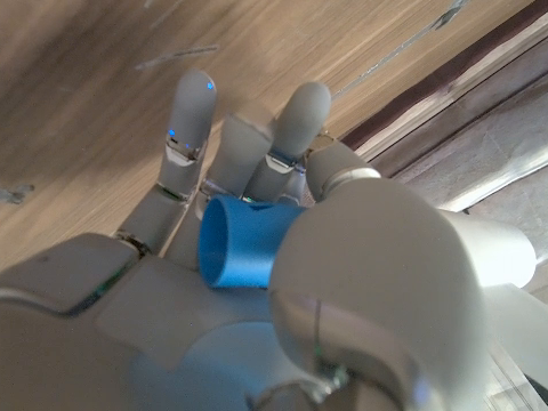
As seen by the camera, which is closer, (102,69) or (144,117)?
(102,69)

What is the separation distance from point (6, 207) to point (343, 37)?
0.725 feet

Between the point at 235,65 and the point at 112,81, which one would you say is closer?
the point at 112,81

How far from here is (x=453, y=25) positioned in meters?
0.32

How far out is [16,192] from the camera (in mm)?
114

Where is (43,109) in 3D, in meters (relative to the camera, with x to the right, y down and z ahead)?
(-0.085, -0.033, 0.087)

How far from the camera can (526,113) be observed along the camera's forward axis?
18.31 inches

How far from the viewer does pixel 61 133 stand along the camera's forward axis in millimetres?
101

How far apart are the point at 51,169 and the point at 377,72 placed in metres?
0.31

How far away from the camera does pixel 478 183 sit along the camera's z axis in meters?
0.48

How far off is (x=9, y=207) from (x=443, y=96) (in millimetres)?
620

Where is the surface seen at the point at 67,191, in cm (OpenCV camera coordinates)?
(-12.1, -0.8, 13.8)

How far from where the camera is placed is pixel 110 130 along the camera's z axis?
11.8cm

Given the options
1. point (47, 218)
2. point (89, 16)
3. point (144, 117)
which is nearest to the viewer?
point (89, 16)

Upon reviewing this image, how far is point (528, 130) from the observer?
463 millimetres

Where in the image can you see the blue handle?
(234, 242)

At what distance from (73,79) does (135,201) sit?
13.6cm

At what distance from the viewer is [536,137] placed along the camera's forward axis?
1.510 ft
